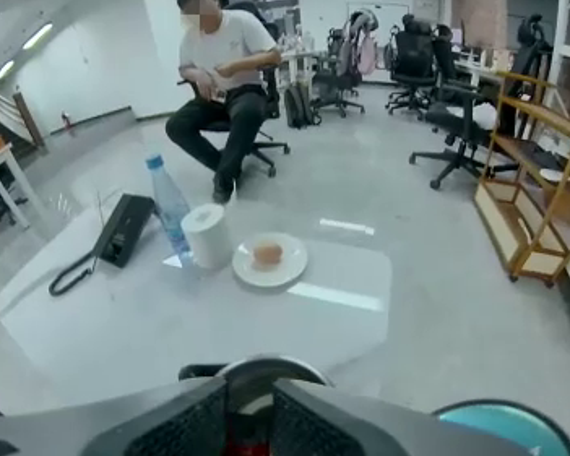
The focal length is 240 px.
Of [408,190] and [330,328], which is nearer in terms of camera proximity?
[330,328]

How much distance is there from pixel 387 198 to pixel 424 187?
0.34 m

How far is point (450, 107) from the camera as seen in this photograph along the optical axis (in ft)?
4.79

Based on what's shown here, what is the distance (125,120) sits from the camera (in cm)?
416.9

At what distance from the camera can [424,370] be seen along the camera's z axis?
27.48 inches

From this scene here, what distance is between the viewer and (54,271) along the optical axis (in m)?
0.51

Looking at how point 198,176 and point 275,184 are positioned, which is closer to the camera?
point 275,184

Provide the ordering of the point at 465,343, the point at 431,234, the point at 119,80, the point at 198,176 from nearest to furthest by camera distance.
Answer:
the point at 465,343, the point at 431,234, the point at 198,176, the point at 119,80

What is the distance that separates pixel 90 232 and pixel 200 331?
57.3 centimetres

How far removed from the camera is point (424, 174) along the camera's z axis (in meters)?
1.72

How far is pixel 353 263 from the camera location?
489 millimetres

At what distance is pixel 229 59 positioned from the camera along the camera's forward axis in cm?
135.4

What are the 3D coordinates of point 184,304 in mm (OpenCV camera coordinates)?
(-190, 143, 422)

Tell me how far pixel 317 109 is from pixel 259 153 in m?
1.83

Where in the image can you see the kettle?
[283, 375]

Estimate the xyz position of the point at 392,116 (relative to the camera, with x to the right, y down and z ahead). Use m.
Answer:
(1.370, -1.436, 2.962)

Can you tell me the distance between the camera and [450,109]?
1.44m

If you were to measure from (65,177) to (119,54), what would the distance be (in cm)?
271.2
